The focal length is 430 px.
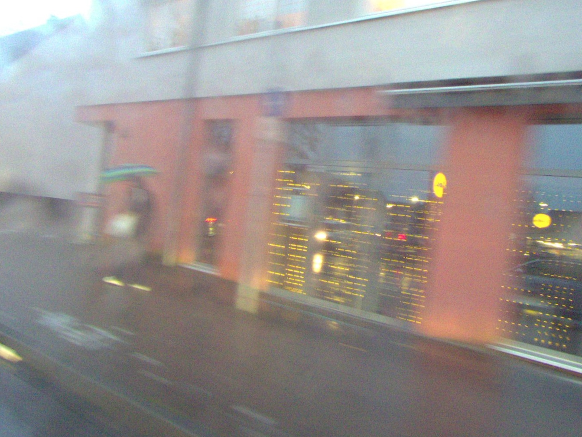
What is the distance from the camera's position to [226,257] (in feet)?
26.3

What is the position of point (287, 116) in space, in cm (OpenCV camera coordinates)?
(-5, -137, 603)

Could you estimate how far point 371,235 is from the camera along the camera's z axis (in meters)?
6.40

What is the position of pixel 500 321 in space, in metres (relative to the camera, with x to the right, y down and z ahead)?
(2.58, 1.22, 5.08)

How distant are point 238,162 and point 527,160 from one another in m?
4.89

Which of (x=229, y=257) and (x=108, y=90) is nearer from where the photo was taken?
(x=229, y=257)

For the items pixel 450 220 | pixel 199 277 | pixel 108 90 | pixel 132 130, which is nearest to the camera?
pixel 450 220

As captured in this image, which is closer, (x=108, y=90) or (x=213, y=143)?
(x=213, y=143)

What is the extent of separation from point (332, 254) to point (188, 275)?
119 inches

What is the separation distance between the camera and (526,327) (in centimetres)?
502

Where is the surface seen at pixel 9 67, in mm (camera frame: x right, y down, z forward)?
(-11308, -5821, 18112)

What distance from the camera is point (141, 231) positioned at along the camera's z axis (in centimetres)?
643

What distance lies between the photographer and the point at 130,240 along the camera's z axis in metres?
6.40

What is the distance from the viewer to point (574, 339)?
15.4ft

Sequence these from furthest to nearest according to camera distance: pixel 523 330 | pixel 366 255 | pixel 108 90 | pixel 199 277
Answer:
pixel 108 90
pixel 199 277
pixel 366 255
pixel 523 330

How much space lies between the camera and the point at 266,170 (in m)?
5.91

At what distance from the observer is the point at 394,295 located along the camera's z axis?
6.36 meters

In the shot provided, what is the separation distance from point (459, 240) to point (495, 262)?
526mm

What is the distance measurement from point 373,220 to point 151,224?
10.8 feet

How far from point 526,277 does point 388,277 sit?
6.48 ft

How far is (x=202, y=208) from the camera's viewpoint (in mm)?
8916

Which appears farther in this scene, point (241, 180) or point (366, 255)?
point (241, 180)

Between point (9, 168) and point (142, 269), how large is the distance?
15532mm
